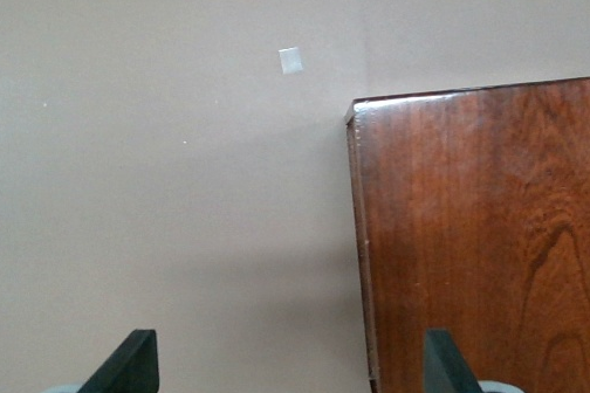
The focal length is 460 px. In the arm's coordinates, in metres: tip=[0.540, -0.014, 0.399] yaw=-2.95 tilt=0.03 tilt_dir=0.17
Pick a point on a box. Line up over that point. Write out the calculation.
Box: at (523, 241)
Going straight down, the gripper lands at: (319, 197)
Offset right in the picture ≈ 0.166 m
Offset up in the picture ≈ -0.010 m
Picture right, in the arm's axes = (cos(yaw), sin(yaw)) = (cos(-2.95), sin(-2.95)) = (-0.982, -0.190)
Picture up, in the arm's axes = (-sin(yaw), cos(yaw)) = (0.190, -0.982)
Move = offset right · picture right + offset up · picture up = 0.166 · (-0.982, -0.190) + (-0.010) · (0.190, -0.982) = (-0.165, -0.022) m
New position = tip + move = (0.540, -0.014) + (-0.165, -0.022) = (0.375, -0.036) m
Length of the move = √((-0.165)² + (-0.022)²) = 0.166 m
Lined up before moving (within 0.02 m)? 0.166 ≥ 0.02, so no
